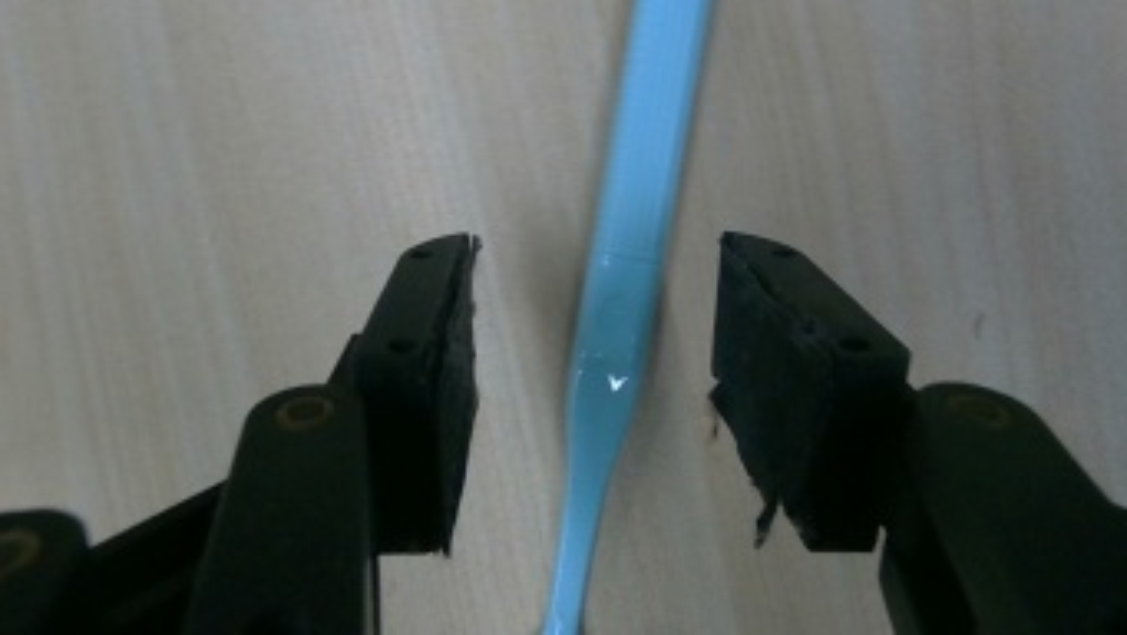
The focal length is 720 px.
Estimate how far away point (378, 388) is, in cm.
7.1
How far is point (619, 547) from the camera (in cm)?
13.2
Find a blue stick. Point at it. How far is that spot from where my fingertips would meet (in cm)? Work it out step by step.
Where the fingertips would meet: pixel (600, 286), depth: about 11.4 cm
Blue stick: pixel (646, 173), depth: about 12.4 cm
Forward = object depth - fingertip depth = 12.4 - 11.4 = 1.0 cm
Right of the fingertips: about 0.9 cm
Down from the fingertips: about -1.9 cm
Distance = sqrt(forward^2 + right^2 + down^2) = sqrt(1.0^2 + 0.9^2 + (-1.9)^2) = 2.3 cm
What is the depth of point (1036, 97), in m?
0.12
